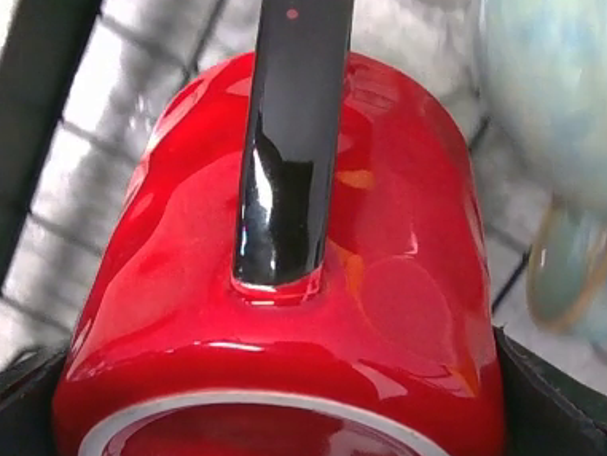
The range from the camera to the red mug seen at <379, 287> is 0.097 metres.
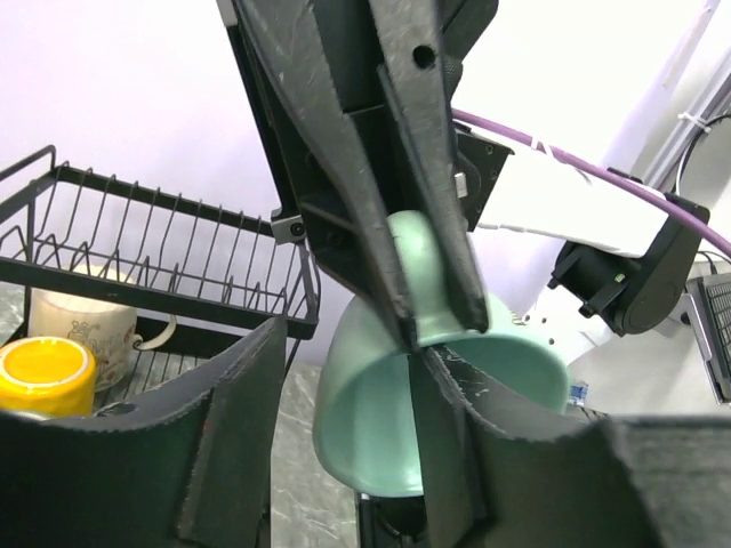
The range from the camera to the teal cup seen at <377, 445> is 0.167 metres.
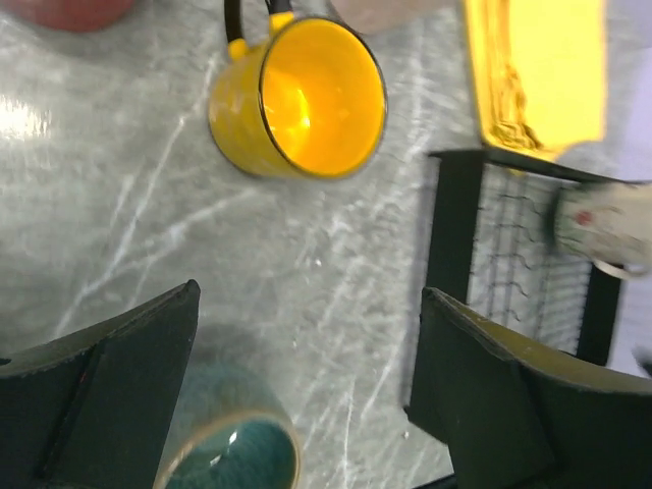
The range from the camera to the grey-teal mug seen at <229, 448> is 0.298 metres.
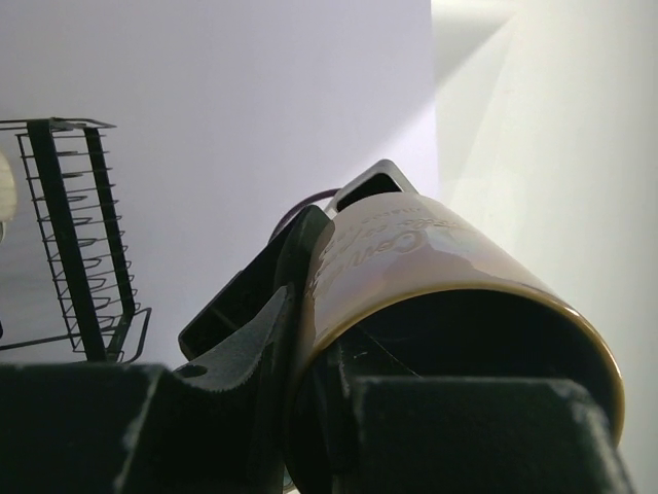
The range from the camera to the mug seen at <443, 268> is 0.094 metres.
